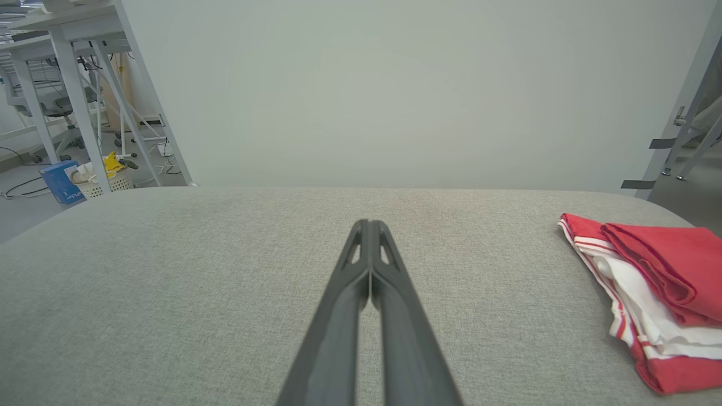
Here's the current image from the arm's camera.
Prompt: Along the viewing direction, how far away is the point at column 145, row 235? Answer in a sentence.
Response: Measured from the camera, the point at column 145, row 235 is 385 mm away.

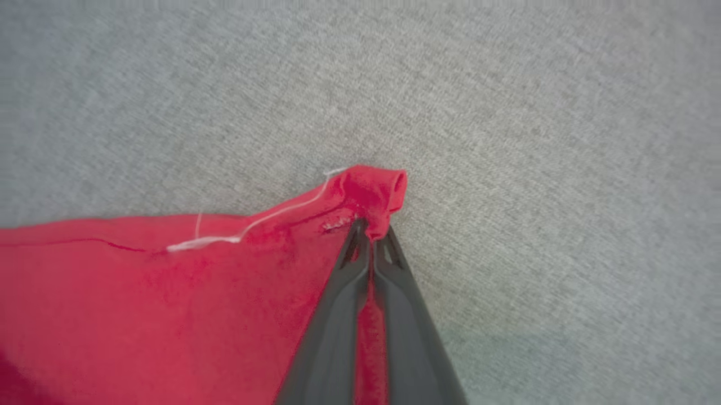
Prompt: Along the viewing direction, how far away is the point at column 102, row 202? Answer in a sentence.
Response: Measured from the camera, the point at column 102, row 202 is 107 mm away.

